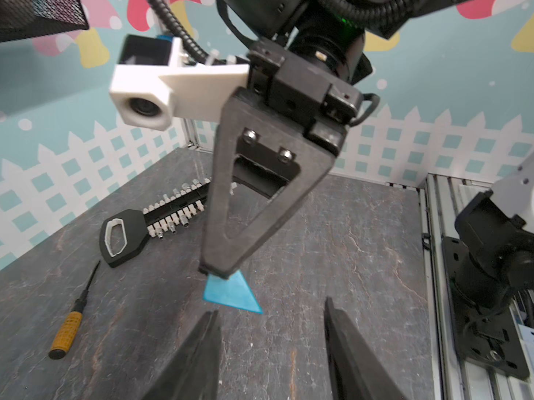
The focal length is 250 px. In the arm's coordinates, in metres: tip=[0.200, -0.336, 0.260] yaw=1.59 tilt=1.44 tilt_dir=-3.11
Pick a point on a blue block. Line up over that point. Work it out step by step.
Blue block: pixel (232, 296)
Going straight down, the gripper lands: below the image
Offset right in the image: about -0.019 m
Offset up in the image: about 0.020 m
Image right, in the arm's axes = (cos(yaw), sin(yaw)) = (cos(1.59), sin(1.59)) = (-0.019, 1.000)
Image up, in the arm's axes = (-sin(yaw), cos(yaw)) = (-1.000, -0.019)
Move = offset right * image right + offset up * image up = -0.019 * (-0.019, 1.000) + 0.020 * (-1.000, -0.019) = (-0.020, -0.019) m
Target = tip + move = (0.200, -0.336) + (-0.020, -0.019) = (0.180, -0.355) m
Distance to move = sqrt((-0.020)^2 + (-0.019)^2) = 0.028 m
Lined up before moving (within 0.02 m)? 0.028 >= 0.02, so no
